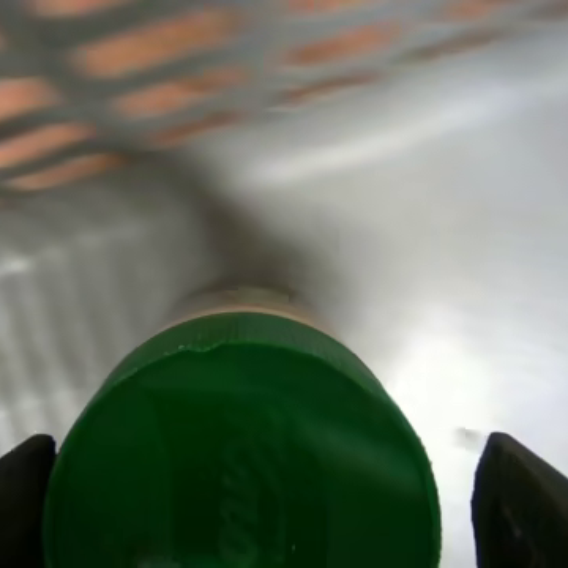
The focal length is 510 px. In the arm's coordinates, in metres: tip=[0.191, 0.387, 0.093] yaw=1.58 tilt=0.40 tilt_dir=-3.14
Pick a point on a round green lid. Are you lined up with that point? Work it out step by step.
Round green lid: pixel (242, 450)
Where the gripper would land: (235, 467)
Offset right in the picture ≈ 0.001 m
Offset up in the picture ≈ 0.010 m
Picture right, in the arm's axes = (cos(yaw), sin(yaw)) = (cos(1.58), sin(1.58)) = (-0.009, 1.000)
Picture up, in the arm's axes = (-sin(yaw), cos(yaw)) = (-1.000, -0.009)
Move = offset right × picture right + offset up × picture up = 0.001 × (-0.009, 1.000) + 0.010 × (-1.000, -0.009) = (-0.010, 0.001) m
Goal = tip + move = (0.191, 0.387) + (-0.010, 0.001) = (0.181, 0.388) m
Distance to move = √((-0.010)² + 0.001²) = 0.010 m
Lined up (within 0.02 m)? 0.010 < 0.02, so yes
